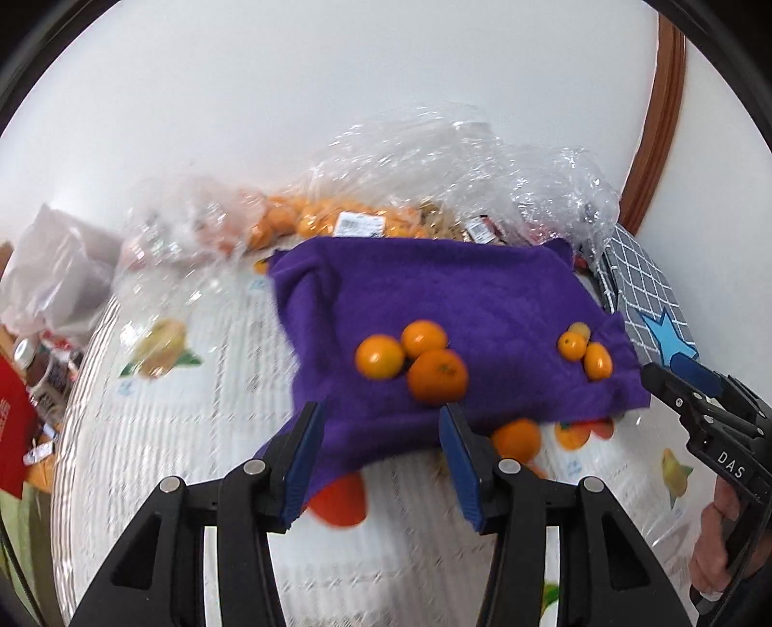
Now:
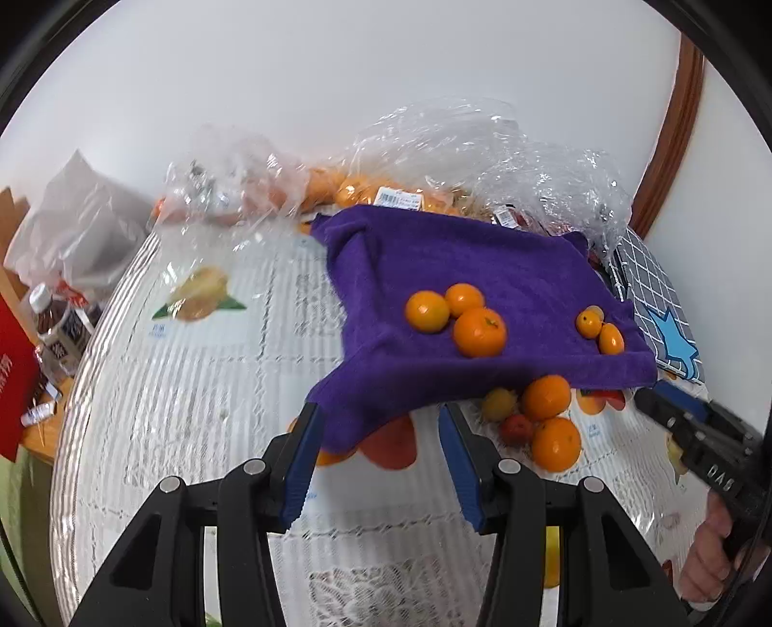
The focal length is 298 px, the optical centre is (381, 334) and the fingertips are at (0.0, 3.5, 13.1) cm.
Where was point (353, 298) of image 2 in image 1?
[301, 350]
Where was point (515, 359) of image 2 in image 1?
[484, 398]
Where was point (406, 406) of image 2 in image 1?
[357, 460]
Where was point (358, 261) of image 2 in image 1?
[307, 307]
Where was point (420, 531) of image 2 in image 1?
[371, 586]
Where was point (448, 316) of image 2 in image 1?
[402, 361]
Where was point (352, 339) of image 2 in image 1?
[300, 395]
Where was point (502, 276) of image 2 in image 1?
[474, 300]
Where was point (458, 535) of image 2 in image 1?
[410, 590]
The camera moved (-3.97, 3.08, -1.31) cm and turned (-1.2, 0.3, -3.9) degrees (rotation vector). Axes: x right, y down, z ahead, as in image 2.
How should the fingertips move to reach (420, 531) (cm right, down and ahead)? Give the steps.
Same point in image 1: (371, 586)
Lens distortion: too large to triangulate
Estimated depth: about 14.5 cm
Right of the camera: about 2.3 cm
Down from the camera: about 11.5 cm
Offset = (right, down, depth) - fingertips = (2.3, 11.5, 14.5) - (0.0, 3.5, 13.1) = (2.3, 8.0, 1.4) cm
Between the fingers? no
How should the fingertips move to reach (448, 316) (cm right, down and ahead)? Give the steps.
Same point in image 1: (402, 361)
Lens distortion: small
Without the rotation = (402, 361) rotated by (1.2, -0.3, 3.9) degrees = (399, 356)
Shift in x = 399 - 448 = -49 px
Pixels from centre = 399 - 381 = 18 px
Depth = (focal length * move right - pixels from centre * move ahead) / shift = (298 * (-3.97) - 18 * (-1.31)) / (-49) = (-1183.06 - (-23.58)) / (-49) = -1159.48 / (-49) = 23.7 cm
Right of the camera = (x - centre x) * depth / focal length = (448 - 381) * 23.7 / 298 = 5.3 cm
Down from the camera = (y - centre y) * depth / focal length = (316 - 334) * 23.7 / 298 = -1.4 cm
Offset = (right, down, depth) - fingertips = (5.3, -1.4, 23.7) - (0.0, 3.5, 13.1) = (5.3, -4.9, 10.6) cm
Between the fingers? no
